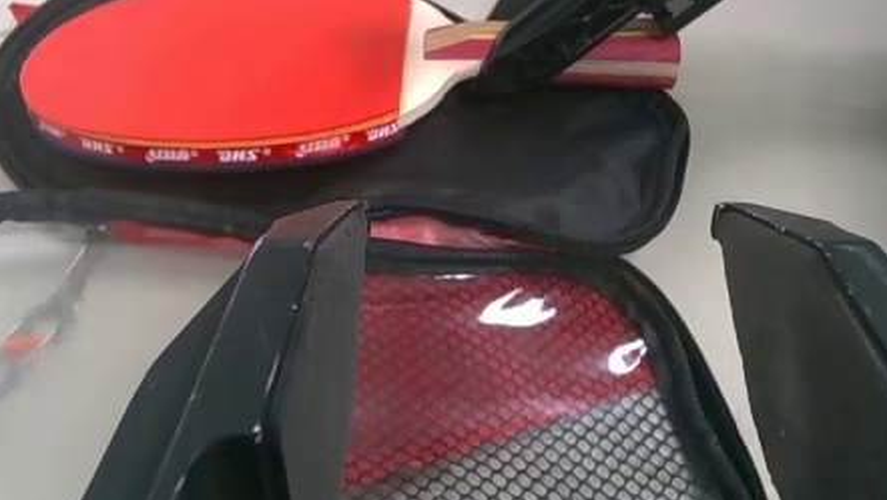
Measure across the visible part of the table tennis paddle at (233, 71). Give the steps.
True size ≈ 16.8 cm
Edges: (20, 88), (487, 52)
Size in pixels = sqrt((487 - 20)^2 + (88 - 52)^2) = 468 px
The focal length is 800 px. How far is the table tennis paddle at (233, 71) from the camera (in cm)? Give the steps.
Depth = focal length * true size / size in pixels = 800 * 16.8 / 468 = 28.7 cm
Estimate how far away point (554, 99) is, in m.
0.304
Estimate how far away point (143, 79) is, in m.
0.289
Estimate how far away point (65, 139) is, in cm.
26.7
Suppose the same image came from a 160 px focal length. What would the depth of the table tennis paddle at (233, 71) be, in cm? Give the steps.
Depth = focal length * true size / size in pixels = 160 * 16.8 / 468 = 5.7 cm
